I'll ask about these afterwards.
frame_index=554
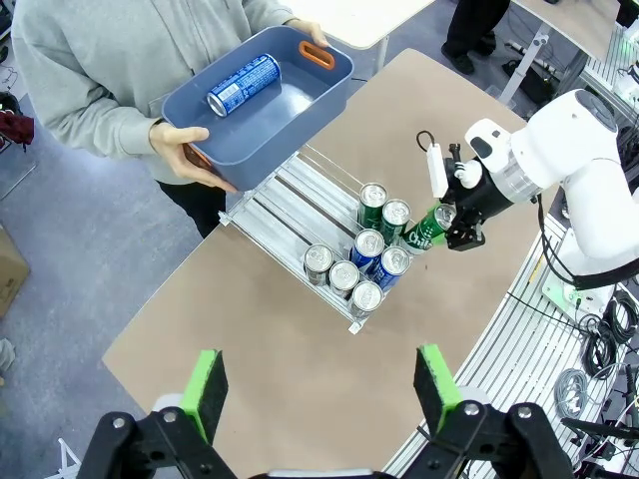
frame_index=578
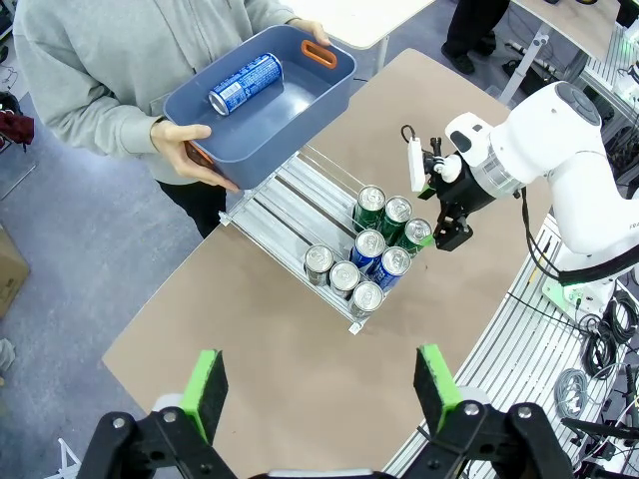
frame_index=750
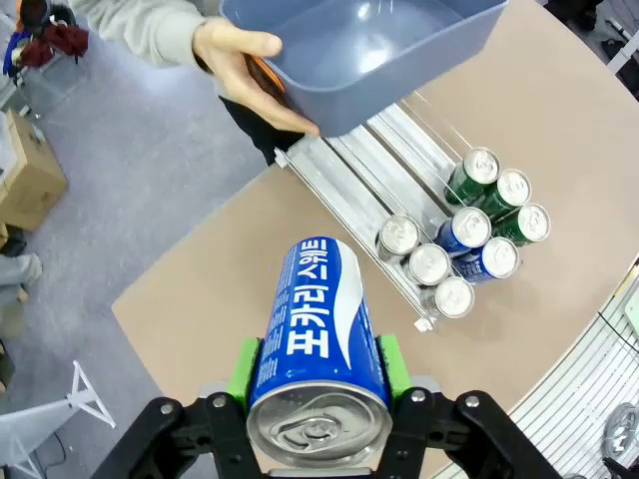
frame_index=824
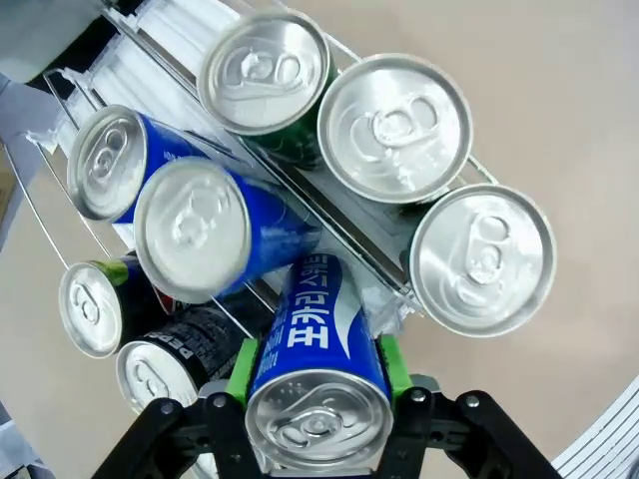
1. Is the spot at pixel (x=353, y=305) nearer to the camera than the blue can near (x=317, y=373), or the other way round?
the blue can near (x=317, y=373)
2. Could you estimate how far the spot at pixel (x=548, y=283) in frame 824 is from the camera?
about 10.7 centimeters
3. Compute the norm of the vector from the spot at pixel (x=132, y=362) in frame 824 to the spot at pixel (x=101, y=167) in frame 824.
about 9.4 centimeters
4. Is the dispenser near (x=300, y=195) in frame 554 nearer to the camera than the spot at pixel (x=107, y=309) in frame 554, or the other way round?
the dispenser near (x=300, y=195) in frame 554
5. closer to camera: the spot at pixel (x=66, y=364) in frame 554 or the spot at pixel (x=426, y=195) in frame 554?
the spot at pixel (x=426, y=195) in frame 554
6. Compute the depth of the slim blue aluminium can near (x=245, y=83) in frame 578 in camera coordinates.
about 55.6 centimeters
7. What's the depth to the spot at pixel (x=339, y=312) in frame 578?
about 71.5 centimeters
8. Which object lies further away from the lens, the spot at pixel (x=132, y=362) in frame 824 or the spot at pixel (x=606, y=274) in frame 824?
the spot at pixel (x=606, y=274) in frame 824
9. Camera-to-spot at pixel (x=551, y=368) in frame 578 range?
about 79.4 centimeters
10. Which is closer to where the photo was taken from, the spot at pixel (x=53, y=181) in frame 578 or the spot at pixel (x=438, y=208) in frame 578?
the spot at pixel (x=438, y=208) in frame 578
